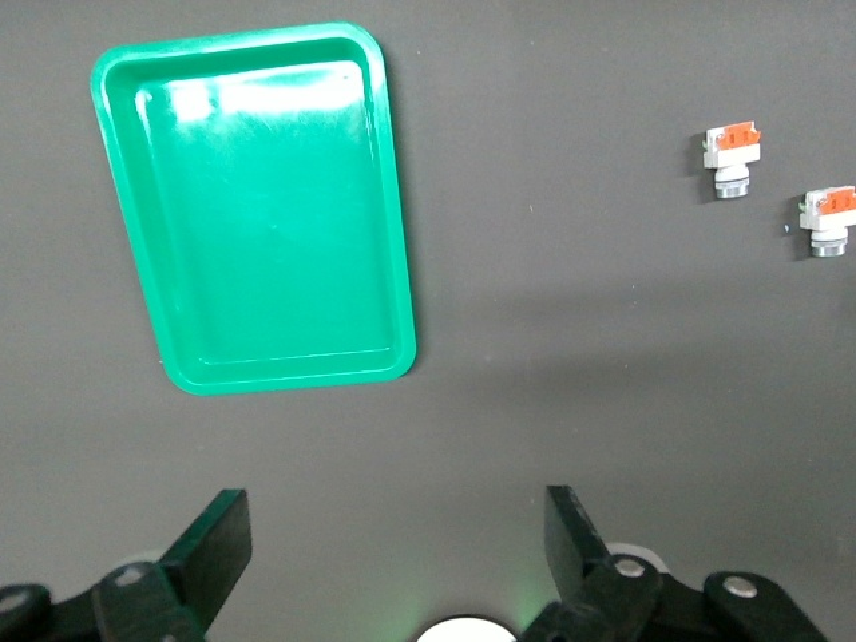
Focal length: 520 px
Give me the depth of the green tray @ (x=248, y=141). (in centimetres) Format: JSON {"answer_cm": 49.5}
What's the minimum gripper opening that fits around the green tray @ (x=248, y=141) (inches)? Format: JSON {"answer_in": 10.3}
